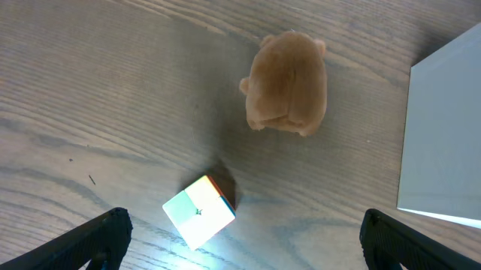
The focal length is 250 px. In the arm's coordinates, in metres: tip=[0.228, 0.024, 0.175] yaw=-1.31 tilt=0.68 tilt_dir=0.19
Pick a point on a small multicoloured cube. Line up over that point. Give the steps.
Small multicoloured cube: pixel (199, 210)
Where the gripper would land: (232, 200)
Gap right in the image ≈ -0.031 m
Gap up in the image ≈ -0.007 m
Image right, in the arm's axes = (cos(yaw), sin(yaw)) = (cos(-1.31), sin(-1.31)) = (0.258, -0.966)
Image up, in the arm's axes = (-sin(yaw), cos(yaw)) = (0.966, 0.258)
Move = gap right × image right + gap up × image up = -0.031 × (0.258, -0.966) + (-0.007) × (0.966, 0.258) = (-0.015, 0.028) m
Goal = tip + move = (0.228, 0.024) + (-0.015, 0.028) = (0.213, 0.052) m
Distance to move = √((-0.015)² + 0.028²) = 0.032 m
Lined up already (within 0.02 m)? 0.032 ≥ 0.02, so no
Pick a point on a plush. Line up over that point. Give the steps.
Plush: pixel (284, 85)
Where the gripper would land: (232, 200)
Gap right in the image ≈ 0.045 m
Gap up in the image ≈ 0.107 m
Image right, in the arm's axes = (cos(yaw), sin(yaw)) = (cos(-1.31), sin(-1.31)) = (0.258, -0.966)
Image up, in the arm's axes = (-sin(yaw), cos(yaw)) = (0.966, 0.258)
Move = gap right × image right + gap up × image up = 0.045 × (0.258, -0.966) + 0.107 × (0.966, 0.258) = (0.115, -0.016) m
Goal = tip + move = (0.228, 0.024) + (0.115, -0.016) = (0.343, 0.008) m
Distance to move = √(0.115² + (-0.016)²) = 0.116 m
Lined up already (within 0.02 m)? 0.116 ≥ 0.02, so no
